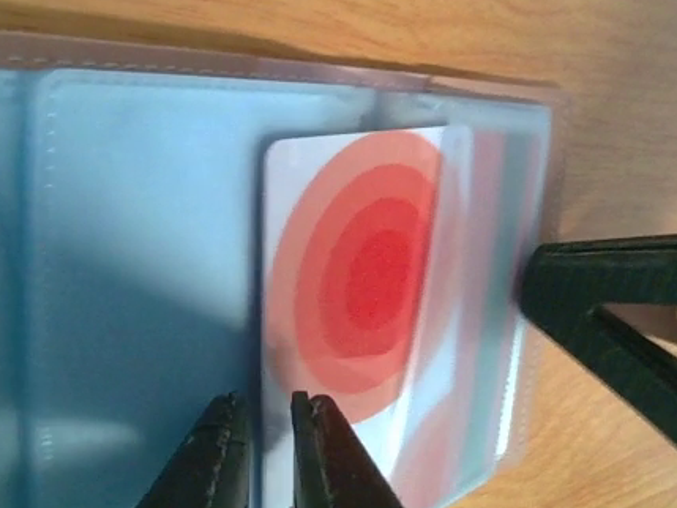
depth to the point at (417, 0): 12 cm.
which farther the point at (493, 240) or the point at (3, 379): The point at (493, 240).
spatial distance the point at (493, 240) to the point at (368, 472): 8 cm.
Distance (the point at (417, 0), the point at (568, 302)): 8 cm.
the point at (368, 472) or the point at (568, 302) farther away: The point at (568, 302).
